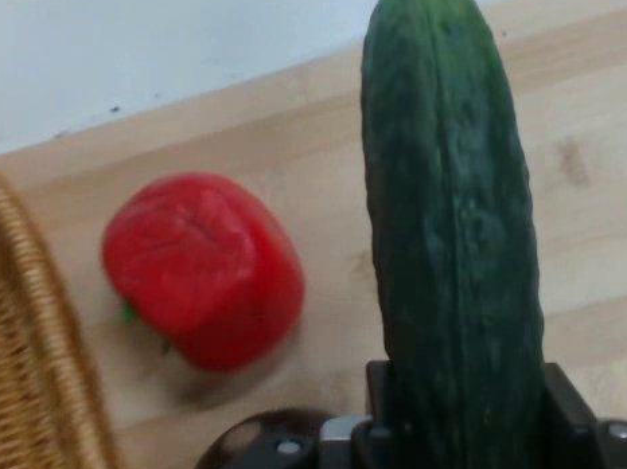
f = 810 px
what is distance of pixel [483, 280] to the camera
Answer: Pixel [483, 280] sits about 14.9 cm away.
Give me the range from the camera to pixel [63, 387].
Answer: The depth is 30.7 cm.
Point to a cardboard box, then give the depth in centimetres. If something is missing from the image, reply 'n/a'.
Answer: n/a
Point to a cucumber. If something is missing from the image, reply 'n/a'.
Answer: [452, 247]
